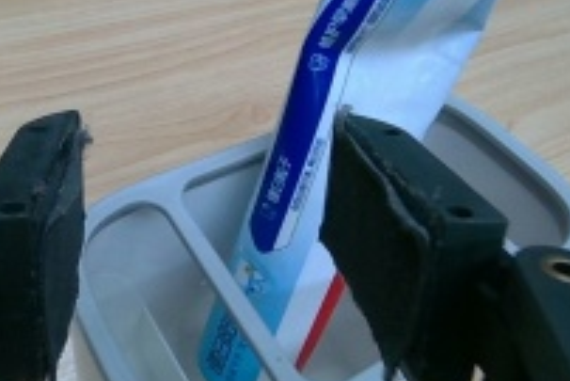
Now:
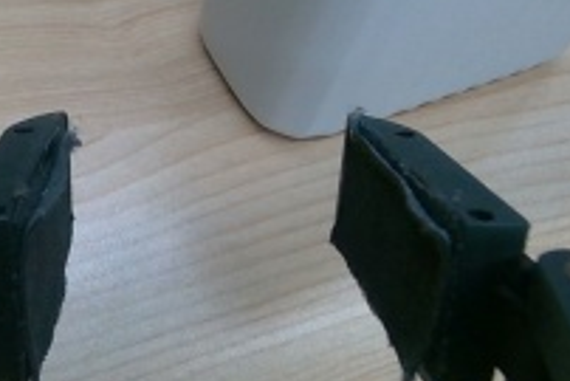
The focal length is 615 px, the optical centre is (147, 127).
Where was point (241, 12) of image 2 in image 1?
out of view
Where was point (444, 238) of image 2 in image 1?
on the gripper
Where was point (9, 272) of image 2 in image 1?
on the gripper
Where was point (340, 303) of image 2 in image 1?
out of view
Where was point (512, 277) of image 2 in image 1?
on the gripper
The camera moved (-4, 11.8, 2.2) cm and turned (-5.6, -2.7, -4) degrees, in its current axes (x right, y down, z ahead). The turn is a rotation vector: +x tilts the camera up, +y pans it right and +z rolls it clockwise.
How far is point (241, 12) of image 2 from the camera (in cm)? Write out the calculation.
Match in image 1: out of view, so can't triangulate
Depth by eye ≈ 18.8 cm
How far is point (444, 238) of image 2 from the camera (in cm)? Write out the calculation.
Match in image 1: it moves with the camera, so can't triangulate
Depth by eye ≈ 7.2 cm
